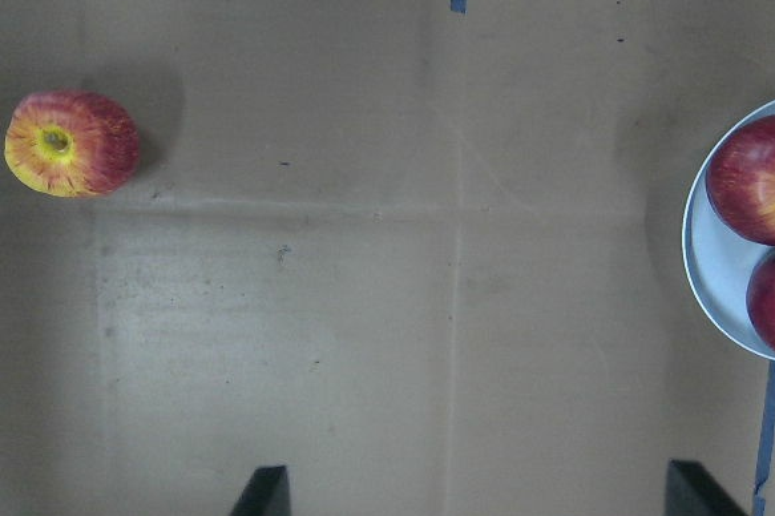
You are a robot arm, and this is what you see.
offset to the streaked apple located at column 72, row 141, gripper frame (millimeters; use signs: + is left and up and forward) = (224, 104, 213)
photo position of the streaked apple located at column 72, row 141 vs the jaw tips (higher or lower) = higher
